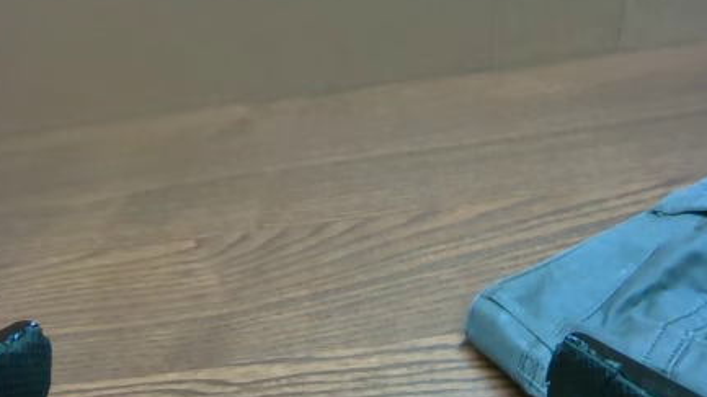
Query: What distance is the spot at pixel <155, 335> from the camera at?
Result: 0.32 m.
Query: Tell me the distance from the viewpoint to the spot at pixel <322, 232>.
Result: 0.40 m.
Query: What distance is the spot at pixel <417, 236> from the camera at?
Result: 0.38 m.
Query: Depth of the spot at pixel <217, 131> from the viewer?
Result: 0.55 m.
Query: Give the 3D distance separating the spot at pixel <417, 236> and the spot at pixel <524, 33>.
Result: 0.33 m.
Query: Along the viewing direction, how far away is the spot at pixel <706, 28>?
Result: 0.62 m.
